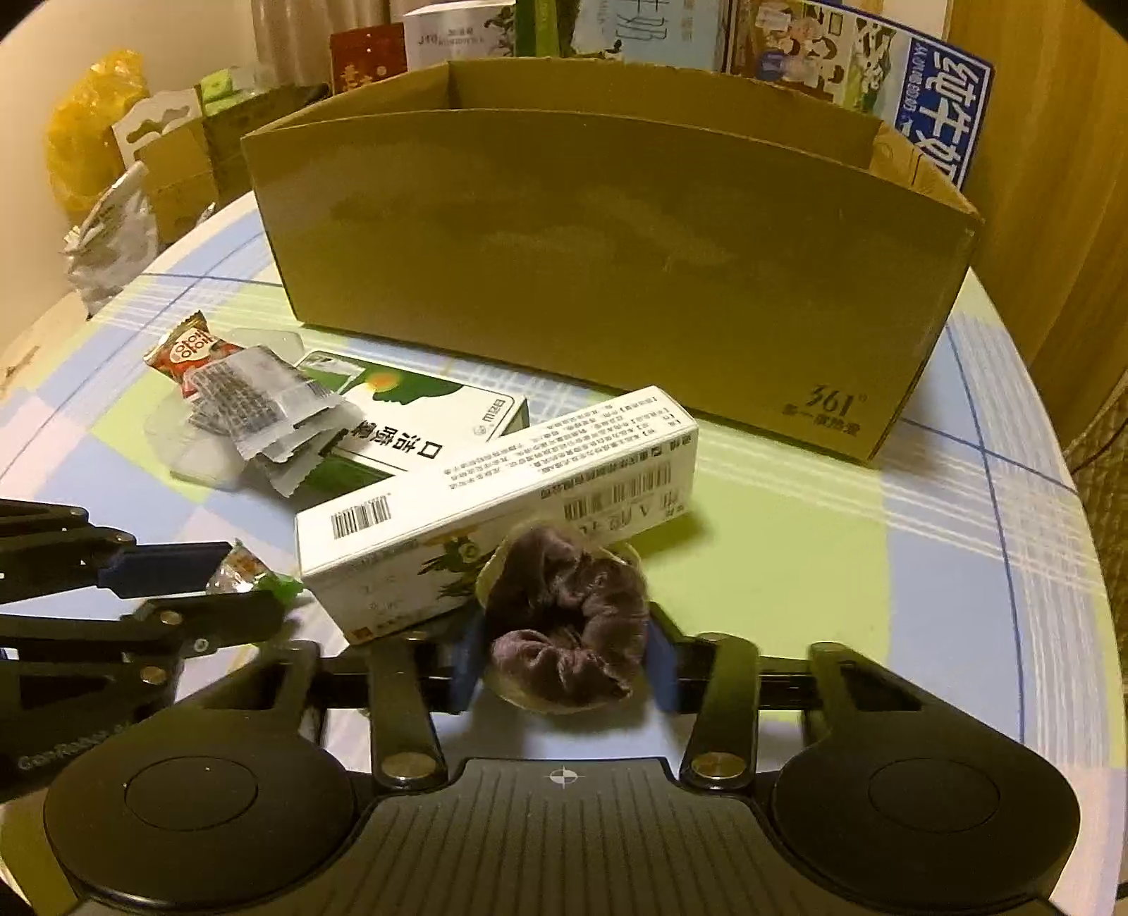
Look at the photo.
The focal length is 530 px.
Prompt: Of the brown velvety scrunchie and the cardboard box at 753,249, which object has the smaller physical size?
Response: The brown velvety scrunchie.

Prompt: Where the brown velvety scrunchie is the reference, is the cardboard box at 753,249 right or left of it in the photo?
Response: Right.

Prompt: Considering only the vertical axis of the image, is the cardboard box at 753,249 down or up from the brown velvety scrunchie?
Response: Up.

